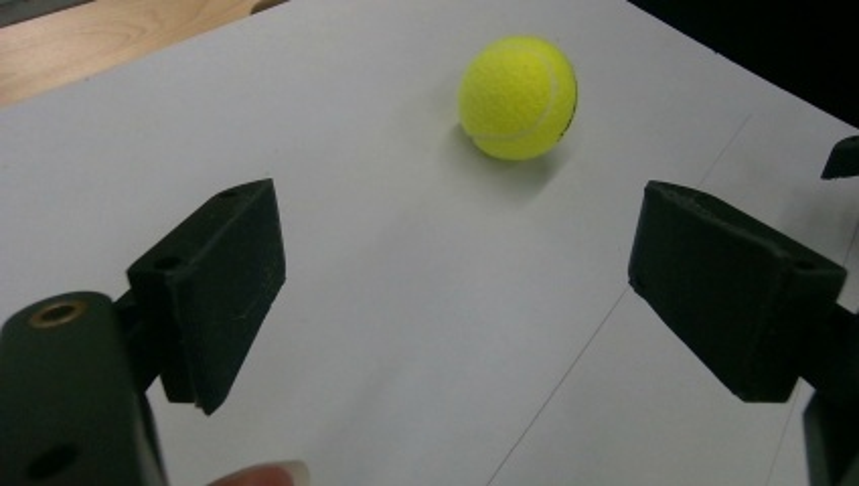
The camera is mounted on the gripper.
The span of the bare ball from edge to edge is 6.2 cm.
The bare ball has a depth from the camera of 22.0 cm.
